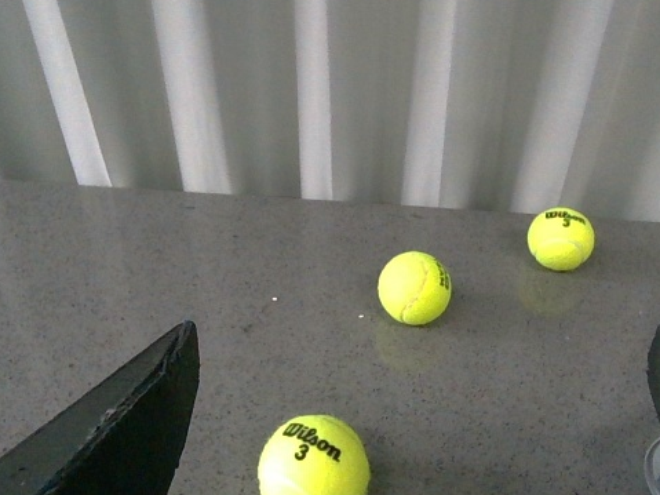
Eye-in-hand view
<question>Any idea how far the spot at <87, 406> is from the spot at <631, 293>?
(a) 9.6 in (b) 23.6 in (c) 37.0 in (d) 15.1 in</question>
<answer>b</answer>
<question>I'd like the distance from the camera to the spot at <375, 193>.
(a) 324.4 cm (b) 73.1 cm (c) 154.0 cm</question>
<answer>b</answer>
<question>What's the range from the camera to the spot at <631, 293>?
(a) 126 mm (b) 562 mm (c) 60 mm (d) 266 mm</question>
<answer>b</answer>
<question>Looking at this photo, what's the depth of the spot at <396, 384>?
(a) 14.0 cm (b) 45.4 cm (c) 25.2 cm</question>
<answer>b</answer>
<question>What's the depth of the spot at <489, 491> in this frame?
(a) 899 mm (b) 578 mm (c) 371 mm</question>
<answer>c</answer>
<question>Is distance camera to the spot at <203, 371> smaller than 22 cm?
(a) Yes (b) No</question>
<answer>b</answer>
